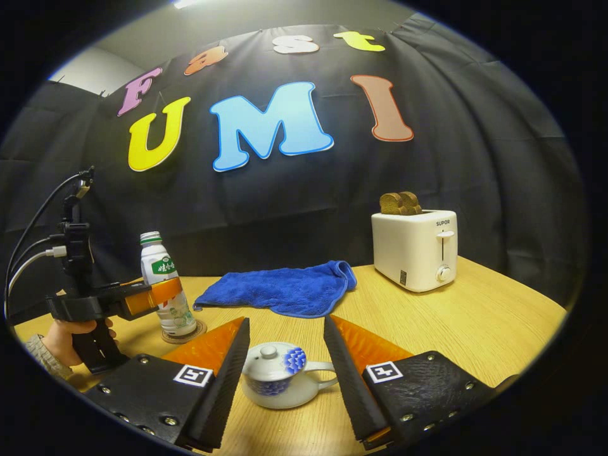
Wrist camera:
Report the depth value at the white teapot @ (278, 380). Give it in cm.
Looks like 9.5 cm.
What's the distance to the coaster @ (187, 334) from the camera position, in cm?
About 23.8 cm.
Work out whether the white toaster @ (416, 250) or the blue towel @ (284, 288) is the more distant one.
That's the blue towel.
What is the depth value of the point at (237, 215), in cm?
58.3 cm or so.
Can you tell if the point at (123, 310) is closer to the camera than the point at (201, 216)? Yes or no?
Yes
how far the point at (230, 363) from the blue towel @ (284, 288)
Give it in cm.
It's about 33.6 cm.
